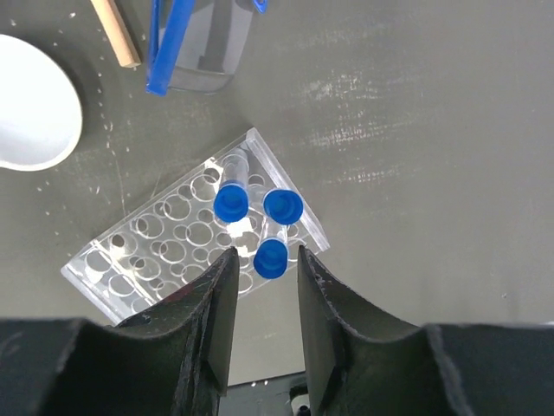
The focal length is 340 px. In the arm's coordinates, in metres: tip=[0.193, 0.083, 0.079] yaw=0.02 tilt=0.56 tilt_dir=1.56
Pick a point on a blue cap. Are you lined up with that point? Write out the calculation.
Blue cap: at (283, 205)
Going straight down, the gripper lands at: (267, 207)
Offset right in the image ≈ 0.006 m
Offset up in the image ≈ 0.028 m
Image right, in the arm's axes = (cos(yaw), sin(yaw)) = (cos(0.02), sin(0.02)) = (1.000, 0.020)
Image up, in the arm's axes = (-sin(yaw), cos(yaw)) = (-0.020, 1.000)
Move = offset right * image right + offset up * image up = 0.006 * (1.000, 0.020) + 0.028 * (-0.020, 1.000) = (0.005, 0.028) m
Goal = tip + move = (0.193, 0.083) + (0.005, 0.028) = (0.198, 0.111) m
Distance to move = sqrt(0.005^2 + 0.028^2) = 0.028 m
Lined up (within 0.02 m)? 0.028 >= 0.02, so no
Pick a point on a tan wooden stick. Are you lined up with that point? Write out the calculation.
Tan wooden stick: at (124, 48)
Going straight down, the gripper lands at: (267, 207)
Offset right in the image ≈ -0.073 m
Offset up in the image ≈ 0.090 m
Image right, in the arm's axes = (cos(yaw), sin(yaw)) = (cos(0.02), sin(0.02)) = (1.000, 0.020)
Image up, in the arm's axes = (-sin(yaw), cos(yaw)) = (-0.020, 1.000)
Move = offset right * image right + offset up * image up = -0.073 * (1.000, 0.020) + 0.090 * (-0.020, 1.000) = (-0.075, 0.089) m
Goal = tip + move = (0.193, 0.083) + (-0.075, 0.089) = (0.118, 0.172) m
Distance to move = sqrt((-0.075)^2 + 0.089^2) = 0.116 m
Lined up (within 0.02 m)? 0.116 >= 0.02, so no
